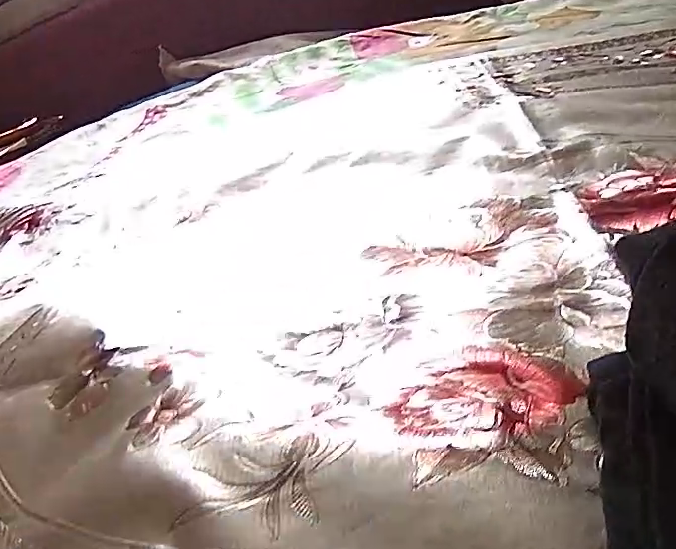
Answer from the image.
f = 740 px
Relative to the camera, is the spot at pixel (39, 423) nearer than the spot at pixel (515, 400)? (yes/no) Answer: no
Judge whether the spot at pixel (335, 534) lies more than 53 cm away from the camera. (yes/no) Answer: no
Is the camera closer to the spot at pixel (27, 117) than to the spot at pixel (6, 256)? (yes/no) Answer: no
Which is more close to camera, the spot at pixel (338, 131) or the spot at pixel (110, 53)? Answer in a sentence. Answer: The spot at pixel (338, 131) is closer.
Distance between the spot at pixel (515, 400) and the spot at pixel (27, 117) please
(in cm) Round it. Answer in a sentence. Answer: They're about 223 cm apart.
